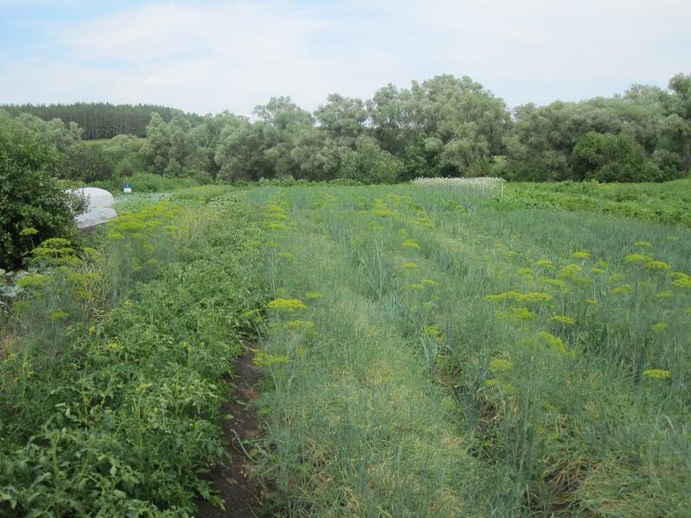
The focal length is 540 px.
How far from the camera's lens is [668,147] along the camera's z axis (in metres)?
36.5

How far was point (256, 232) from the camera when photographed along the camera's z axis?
1043cm

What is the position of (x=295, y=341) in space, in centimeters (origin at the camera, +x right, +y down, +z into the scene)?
(-45, 74, 481)

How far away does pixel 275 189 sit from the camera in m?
23.0

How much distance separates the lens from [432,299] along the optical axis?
21.2 ft

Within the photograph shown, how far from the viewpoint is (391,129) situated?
5269 cm

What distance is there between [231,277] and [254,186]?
34.7 m

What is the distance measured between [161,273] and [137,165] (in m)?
56.4

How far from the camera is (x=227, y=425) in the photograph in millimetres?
4285

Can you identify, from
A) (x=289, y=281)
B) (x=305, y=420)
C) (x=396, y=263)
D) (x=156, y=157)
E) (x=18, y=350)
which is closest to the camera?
(x=305, y=420)

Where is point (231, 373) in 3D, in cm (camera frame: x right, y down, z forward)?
(-102, 103, 482)

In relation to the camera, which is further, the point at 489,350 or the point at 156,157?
the point at 156,157

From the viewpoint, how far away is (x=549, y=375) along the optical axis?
14.3 ft

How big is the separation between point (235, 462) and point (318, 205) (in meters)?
11.9

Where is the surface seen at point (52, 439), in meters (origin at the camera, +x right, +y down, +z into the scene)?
(-1.63, 1.01, 2.98)

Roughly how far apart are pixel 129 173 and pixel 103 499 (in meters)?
56.5

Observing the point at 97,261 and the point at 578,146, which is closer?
the point at 97,261

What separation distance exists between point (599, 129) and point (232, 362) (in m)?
41.0

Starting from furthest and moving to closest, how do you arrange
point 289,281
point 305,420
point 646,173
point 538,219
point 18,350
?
point 646,173 > point 538,219 > point 289,281 > point 18,350 > point 305,420

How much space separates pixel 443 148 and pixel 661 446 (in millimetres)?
45155

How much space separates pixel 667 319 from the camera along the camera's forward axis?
17.7ft

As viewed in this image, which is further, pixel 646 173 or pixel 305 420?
pixel 646 173

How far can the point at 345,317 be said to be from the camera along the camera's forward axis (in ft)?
18.6
